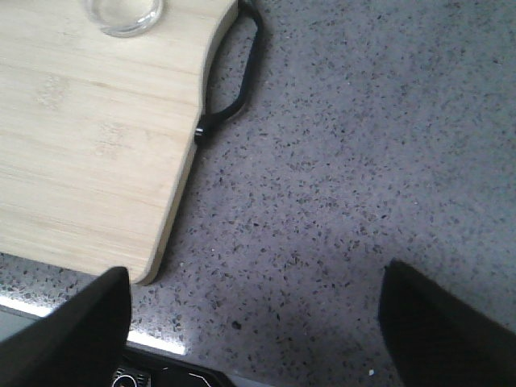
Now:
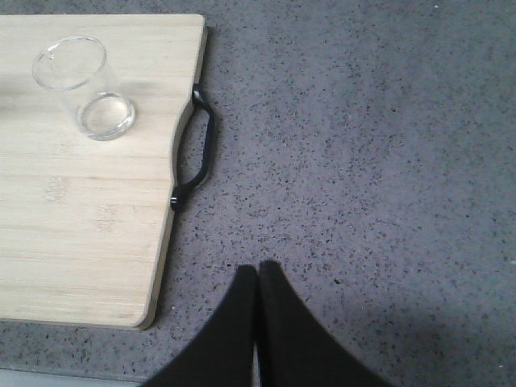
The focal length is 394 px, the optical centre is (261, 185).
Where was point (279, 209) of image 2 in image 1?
[328, 165]
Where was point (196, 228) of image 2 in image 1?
[221, 171]
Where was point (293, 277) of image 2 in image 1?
[333, 254]
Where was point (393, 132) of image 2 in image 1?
[490, 90]
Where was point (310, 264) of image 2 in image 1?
[356, 242]
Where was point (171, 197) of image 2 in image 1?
[196, 127]
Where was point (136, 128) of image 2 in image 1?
[162, 28]
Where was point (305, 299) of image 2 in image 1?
[344, 284]
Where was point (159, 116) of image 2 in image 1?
[193, 16]
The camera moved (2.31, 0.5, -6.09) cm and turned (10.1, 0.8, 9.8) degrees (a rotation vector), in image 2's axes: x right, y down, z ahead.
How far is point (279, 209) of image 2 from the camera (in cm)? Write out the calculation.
Same point in image 1: (328, 165)
Lens distortion: small
Without the rotation = (328, 165) rotated by (-10.1, -0.8, -9.8) degrees = (324, 224)
Disparity in x = 324 - 279 = 45 px
Pixels from centre = 324 - 261 = 63 px
Depth = (focal length * move right - pixels from centre * move ahead) / disparity = (394 * 2.31 - 63 * (-6.09)) / 45 = (910.14 - (-383.67)) / 45 = 1293.81 / 45 = 28.8 cm
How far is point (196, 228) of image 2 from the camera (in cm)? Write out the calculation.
Same point in image 1: (221, 171)
Lens distortion: small
Without the rotation = (221, 171) rotated by (-10.1, -0.8, -9.8) degrees = (219, 248)
Disparity in x = 219 - 196 = 23 px
Pixels from centre = 219 - 261 = -42 px
Depth = (focal length * move right - pixels from centre * move ahead) / disparity = (394 * 2.31 - (-42) * (-6.09)) / 23 = (910.14 - 255.78) / 23 = 654.36 / 23 = 28.5 cm
